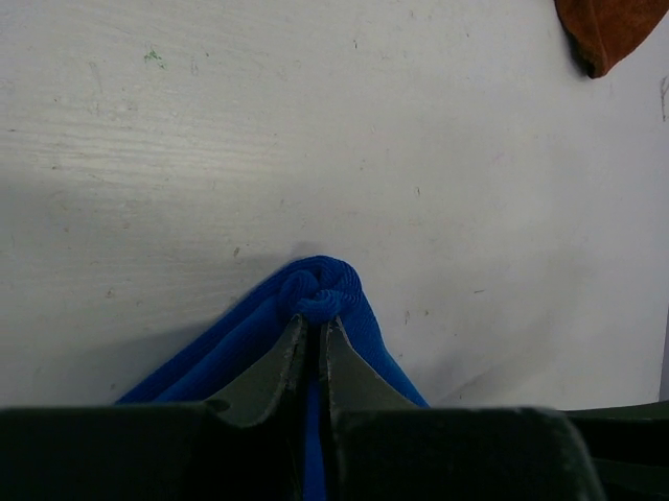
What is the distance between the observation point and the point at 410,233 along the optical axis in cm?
20.8

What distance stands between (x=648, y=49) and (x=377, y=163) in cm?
35.8

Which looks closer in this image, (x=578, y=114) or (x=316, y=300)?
(x=316, y=300)

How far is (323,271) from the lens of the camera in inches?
6.52

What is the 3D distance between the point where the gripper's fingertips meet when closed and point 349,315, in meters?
0.020

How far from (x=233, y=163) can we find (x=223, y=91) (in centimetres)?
2.5

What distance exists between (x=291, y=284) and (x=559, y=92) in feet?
0.826

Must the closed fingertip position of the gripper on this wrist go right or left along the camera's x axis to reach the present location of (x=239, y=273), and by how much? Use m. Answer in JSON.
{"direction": "left", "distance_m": 0.030}

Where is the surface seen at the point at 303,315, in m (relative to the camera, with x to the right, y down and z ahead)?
(-0.013, 0.021, 0.138)

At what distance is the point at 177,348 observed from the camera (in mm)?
143

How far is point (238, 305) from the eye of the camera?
0.155 meters

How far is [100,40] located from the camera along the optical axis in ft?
0.396

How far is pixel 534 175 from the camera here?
276 mm

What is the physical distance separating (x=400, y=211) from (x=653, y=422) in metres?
0.143

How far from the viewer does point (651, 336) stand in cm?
47.3

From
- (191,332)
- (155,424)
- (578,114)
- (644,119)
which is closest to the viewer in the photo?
(155,424)

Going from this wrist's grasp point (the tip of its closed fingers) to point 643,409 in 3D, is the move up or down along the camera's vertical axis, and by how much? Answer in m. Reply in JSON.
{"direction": "down", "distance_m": 0.047}

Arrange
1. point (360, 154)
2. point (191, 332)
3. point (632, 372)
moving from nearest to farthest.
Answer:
point (191, 332)
point (360, 154)
point (632, 372)

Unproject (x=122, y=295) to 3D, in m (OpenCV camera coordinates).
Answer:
(-0.071, 0.014, 0.131)

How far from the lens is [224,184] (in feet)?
0.484

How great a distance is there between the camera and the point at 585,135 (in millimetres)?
317

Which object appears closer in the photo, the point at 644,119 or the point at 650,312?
the point at 644,119

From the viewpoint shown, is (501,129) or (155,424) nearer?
(155,424)

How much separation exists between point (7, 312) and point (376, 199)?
14.2 centimetres

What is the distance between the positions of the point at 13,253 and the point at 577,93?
1.149 feet

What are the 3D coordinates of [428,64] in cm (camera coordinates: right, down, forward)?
(4.4, -9.6, 20.4)

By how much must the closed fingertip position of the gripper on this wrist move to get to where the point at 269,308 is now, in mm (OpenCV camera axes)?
(-19, -4, 4)
